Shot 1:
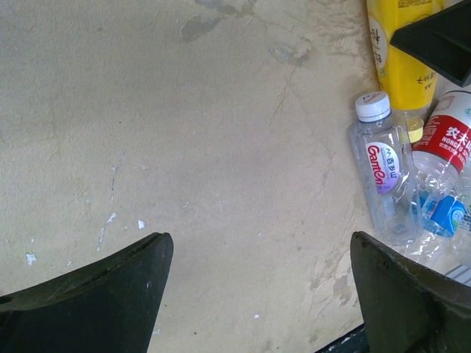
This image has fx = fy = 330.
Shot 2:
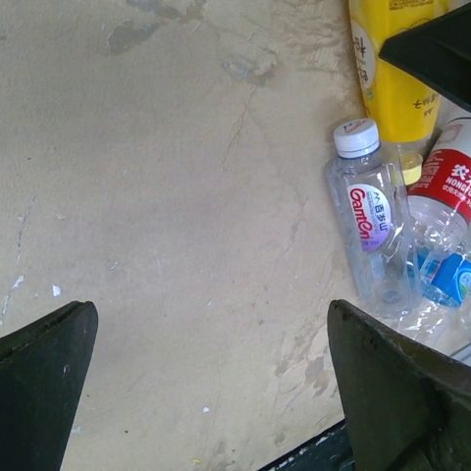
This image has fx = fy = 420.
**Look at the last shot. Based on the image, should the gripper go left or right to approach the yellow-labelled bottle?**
right

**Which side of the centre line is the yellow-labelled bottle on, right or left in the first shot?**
right

